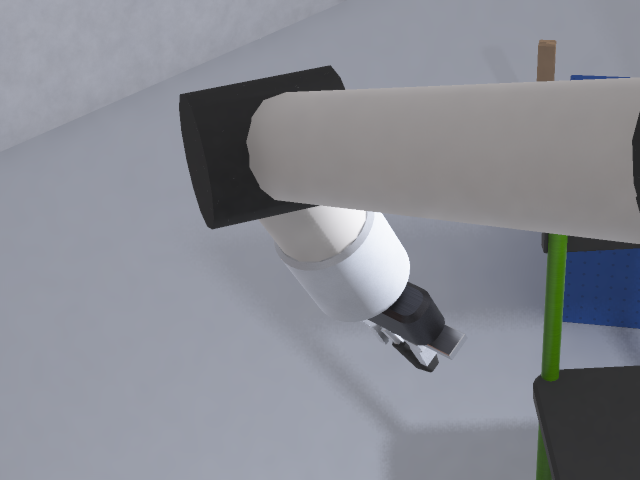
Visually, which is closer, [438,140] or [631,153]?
[631,153]

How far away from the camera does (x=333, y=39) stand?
4.19 meters

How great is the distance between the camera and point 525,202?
0.40 m

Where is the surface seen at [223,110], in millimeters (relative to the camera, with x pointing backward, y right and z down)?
(-567, -48, -64)

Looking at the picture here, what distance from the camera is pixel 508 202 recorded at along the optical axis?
1.335 ft

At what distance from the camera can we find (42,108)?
3.67m

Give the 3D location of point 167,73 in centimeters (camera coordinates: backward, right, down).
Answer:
(-398.7, -52.9, -57.8)

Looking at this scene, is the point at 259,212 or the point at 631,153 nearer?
the point at 631,153

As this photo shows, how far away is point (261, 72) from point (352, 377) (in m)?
1.69

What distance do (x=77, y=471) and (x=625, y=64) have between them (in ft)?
7.80

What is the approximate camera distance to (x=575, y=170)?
37.1 centimetres

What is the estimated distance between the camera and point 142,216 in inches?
126.96

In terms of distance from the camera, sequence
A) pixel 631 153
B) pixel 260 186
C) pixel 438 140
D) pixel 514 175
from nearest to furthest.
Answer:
pixel 631 153 → pixel 514 175 → pixel 438 140 → pixel 260 186

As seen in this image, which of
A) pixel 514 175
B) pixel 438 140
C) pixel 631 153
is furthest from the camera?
pixel 438 140

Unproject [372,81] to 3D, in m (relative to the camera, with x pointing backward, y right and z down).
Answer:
(-3.870, 0.177, -0.534)

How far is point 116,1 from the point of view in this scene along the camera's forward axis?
12.231ft

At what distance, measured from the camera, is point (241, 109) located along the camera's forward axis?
56.9cm

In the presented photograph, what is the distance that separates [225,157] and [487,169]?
0.18 m

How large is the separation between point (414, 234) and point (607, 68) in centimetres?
119.4

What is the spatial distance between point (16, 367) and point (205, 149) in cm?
225.1

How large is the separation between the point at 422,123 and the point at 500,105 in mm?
41

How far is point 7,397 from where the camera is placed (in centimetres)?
259.5
